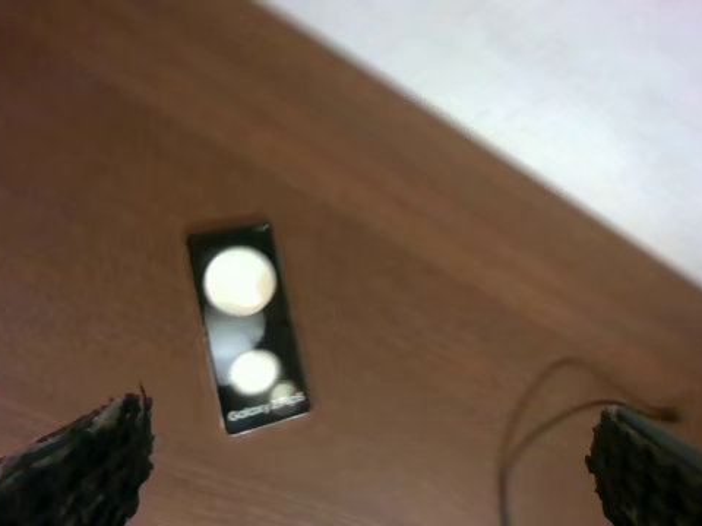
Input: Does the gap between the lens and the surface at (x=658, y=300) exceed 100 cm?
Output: no
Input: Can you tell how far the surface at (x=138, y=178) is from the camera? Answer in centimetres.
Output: That's 40 cm.
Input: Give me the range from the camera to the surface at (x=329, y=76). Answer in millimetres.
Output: Maybe 463 mm.
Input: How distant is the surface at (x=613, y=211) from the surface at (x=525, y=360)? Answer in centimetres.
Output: Roughly 20 cm in a straight line.
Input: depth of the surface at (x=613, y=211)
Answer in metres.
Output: About 0.51 m.
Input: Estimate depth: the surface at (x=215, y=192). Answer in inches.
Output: Depth: 16 in.
